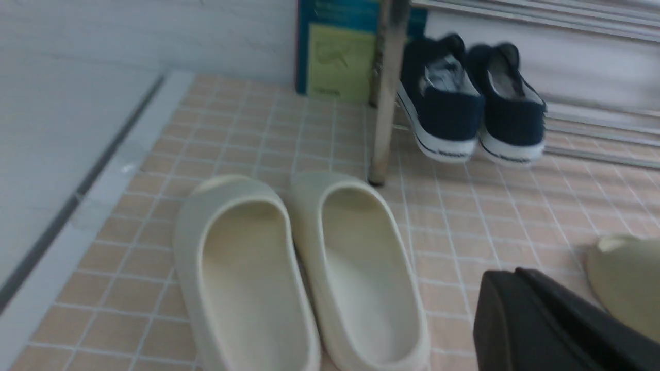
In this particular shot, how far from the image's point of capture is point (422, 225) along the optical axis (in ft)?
1.792

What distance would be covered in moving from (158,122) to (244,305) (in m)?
0.364

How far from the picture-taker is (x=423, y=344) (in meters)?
0.382

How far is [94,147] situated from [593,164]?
71.4 centimetres

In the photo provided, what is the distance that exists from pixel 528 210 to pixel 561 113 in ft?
0.730

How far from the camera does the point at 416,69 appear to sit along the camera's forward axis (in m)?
0.581

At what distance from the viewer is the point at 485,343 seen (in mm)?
109

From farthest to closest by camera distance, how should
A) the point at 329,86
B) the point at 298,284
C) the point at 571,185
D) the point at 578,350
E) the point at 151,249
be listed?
the point at 329,86
the point at 571,185
the point at 151,249
the point at 298,284
the point at 578,350

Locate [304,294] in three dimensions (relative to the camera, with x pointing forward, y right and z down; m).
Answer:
(0.401, -0.024, 0.090)

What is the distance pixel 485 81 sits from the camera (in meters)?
0.553

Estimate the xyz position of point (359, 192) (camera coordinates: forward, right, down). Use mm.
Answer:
(448, 26, 2)

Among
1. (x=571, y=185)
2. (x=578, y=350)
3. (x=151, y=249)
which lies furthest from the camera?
(x=571, y=185)

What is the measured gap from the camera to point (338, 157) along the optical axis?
2.100ft

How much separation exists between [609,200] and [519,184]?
0.121 m

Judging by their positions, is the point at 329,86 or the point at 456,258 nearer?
the point at 456,258

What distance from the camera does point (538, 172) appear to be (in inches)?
26.46

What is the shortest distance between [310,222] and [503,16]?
1.111 ft

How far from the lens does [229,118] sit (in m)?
0.693

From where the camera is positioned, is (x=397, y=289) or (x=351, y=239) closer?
(x=397, y=289)

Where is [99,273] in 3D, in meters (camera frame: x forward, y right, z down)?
(0.441, -0.220, 0.078)

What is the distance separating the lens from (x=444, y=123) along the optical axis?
49.8 centimetres

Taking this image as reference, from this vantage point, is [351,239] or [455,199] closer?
[351,239]

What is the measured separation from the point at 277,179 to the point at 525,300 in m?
0.498
